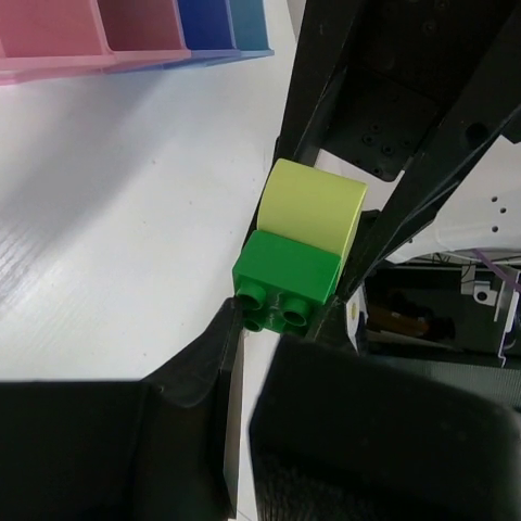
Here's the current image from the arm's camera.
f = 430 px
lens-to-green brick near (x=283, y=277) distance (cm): 14
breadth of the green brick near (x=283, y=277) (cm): 3
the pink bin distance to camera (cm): 23
